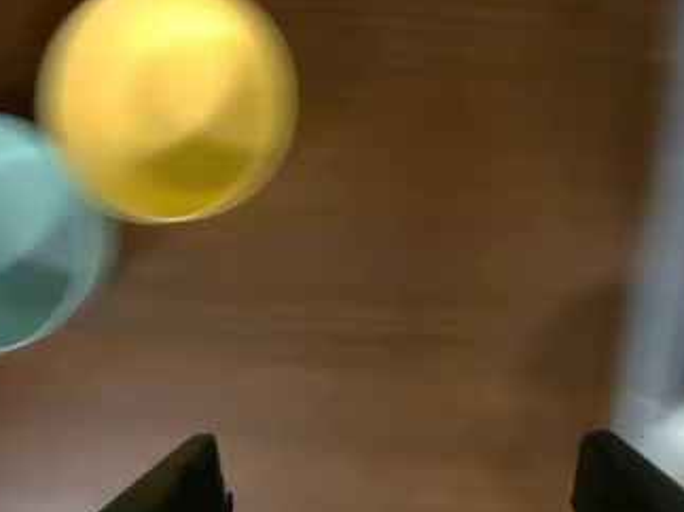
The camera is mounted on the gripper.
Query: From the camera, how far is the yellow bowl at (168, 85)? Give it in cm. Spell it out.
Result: Thirty-eight centimetres
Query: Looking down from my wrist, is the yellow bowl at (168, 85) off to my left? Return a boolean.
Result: True
